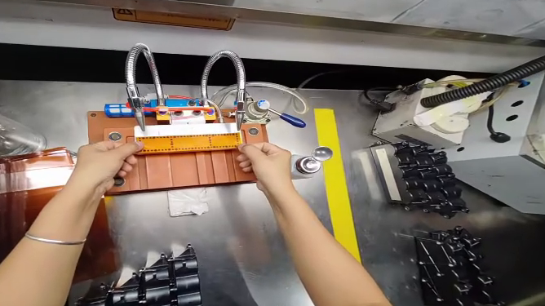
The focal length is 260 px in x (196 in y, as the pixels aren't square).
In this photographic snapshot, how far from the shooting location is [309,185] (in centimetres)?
59.3

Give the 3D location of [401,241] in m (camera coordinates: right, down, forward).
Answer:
(0.287, 0.269, 0.661)

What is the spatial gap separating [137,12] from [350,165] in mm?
550

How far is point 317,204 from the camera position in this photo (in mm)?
586

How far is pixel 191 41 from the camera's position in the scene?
1.150 feet

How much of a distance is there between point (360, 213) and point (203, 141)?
1.356 ft

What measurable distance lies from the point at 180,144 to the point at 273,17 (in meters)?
0.255

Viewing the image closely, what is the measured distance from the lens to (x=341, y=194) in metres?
0.599

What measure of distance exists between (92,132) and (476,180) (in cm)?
82.4

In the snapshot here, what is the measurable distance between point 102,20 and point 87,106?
22.5 cm

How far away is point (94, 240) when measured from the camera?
383 millimetres

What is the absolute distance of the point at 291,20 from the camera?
34.2cm

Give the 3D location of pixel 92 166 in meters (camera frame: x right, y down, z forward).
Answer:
(-0.218, 0.022, 0.275)

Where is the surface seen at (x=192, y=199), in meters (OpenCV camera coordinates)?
(-0.143, 0.109, 0.439)

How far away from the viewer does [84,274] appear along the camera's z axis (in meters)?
0.375

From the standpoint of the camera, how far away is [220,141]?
0.403 metres

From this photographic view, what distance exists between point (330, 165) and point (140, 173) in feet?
1.323

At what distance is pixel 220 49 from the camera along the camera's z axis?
1.231 ft
